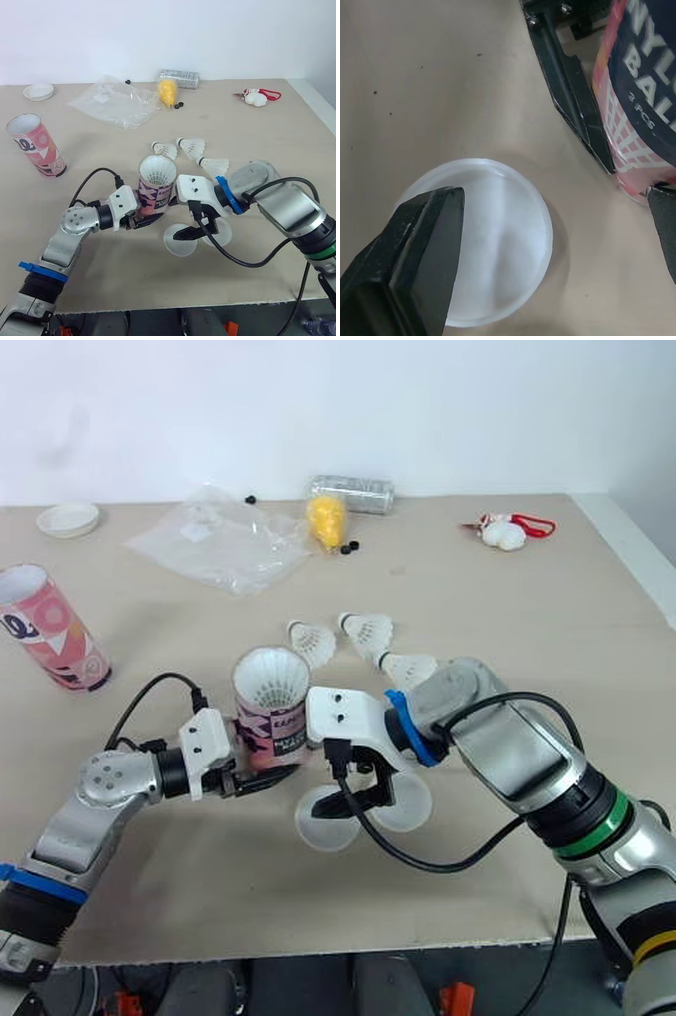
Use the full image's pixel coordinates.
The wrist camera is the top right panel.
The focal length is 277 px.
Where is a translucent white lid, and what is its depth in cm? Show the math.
Pixel: (494, 242)
Edge pixels: (450, 162), (515, 309)
Size in pixels = sqrt((515 - 450)^2 + (309 - 162)^2) = 161 px
True size ≈ 6.3 cm
Depth = focal length * true size / size in pixels = 277 * 6.3 / 161 = 10.8 cm
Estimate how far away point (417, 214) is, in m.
0.070
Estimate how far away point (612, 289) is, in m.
0.112
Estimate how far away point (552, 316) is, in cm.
10.8
